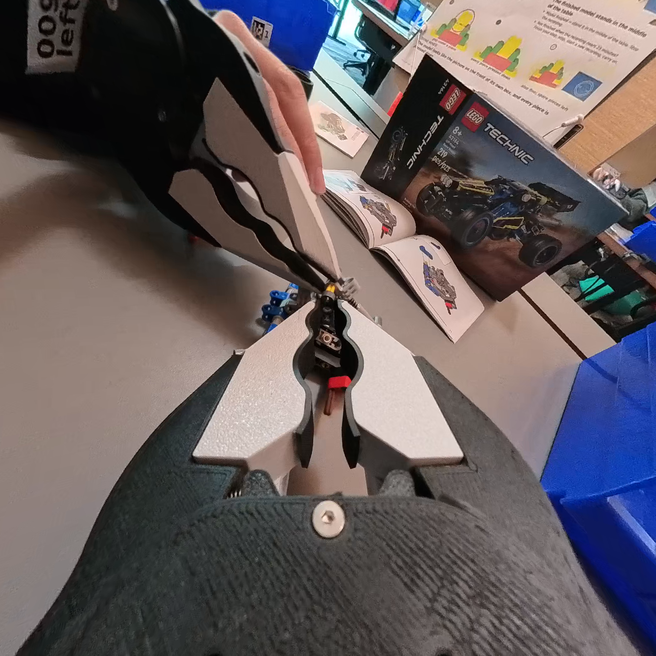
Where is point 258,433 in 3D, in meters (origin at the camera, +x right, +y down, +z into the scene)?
(-0.017, 0.026, 0.069)

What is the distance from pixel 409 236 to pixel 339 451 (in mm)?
289

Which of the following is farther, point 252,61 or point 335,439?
point 335,439

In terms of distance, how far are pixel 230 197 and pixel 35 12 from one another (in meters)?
0.089

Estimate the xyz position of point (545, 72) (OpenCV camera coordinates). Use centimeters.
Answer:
(27.5, -32.3, 34.8)

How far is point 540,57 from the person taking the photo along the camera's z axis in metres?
0.351

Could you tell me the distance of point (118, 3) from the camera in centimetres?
11.7

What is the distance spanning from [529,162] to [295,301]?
293 mm

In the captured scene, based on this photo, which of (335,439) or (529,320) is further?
(529,320)

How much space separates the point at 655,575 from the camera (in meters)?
0.158

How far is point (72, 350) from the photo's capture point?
0.445 ft

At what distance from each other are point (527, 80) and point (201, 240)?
46.1 cm

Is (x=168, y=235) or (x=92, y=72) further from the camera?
(x=168, y=235)

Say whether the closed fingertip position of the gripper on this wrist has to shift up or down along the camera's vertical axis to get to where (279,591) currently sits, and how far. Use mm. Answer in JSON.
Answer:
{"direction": "down", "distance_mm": 54}

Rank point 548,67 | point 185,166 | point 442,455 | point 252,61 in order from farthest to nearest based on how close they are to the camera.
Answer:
point 548,67
point 185,166
point 252,61
point 442,455

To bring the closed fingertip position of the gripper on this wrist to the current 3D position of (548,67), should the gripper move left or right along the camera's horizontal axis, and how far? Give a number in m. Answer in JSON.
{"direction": "right", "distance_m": 0.277}

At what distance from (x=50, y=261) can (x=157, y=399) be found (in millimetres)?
102

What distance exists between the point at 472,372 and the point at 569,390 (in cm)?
16.1

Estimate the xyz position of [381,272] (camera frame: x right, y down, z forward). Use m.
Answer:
(0.057, -0.058, 0.289)

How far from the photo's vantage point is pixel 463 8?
39.5 centimetres

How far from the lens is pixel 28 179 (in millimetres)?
175

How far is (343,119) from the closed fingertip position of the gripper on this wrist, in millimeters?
484

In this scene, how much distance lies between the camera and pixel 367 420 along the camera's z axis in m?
0.072

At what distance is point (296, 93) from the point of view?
14.8 cm

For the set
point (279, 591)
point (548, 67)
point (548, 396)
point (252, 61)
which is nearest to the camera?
point (279, 591)

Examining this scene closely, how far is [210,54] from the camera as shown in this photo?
4.65 inches

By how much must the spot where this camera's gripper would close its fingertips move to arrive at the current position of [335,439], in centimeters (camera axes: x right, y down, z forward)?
(0.4, 8.3, 1.6)
